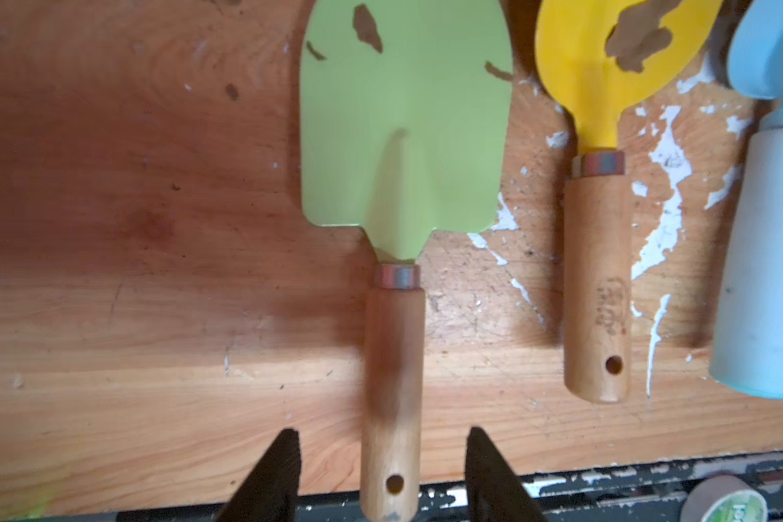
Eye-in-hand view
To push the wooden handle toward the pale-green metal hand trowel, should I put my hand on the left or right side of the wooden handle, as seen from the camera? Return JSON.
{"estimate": "right"}
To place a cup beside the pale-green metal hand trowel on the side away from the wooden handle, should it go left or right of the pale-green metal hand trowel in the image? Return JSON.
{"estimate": "left"}
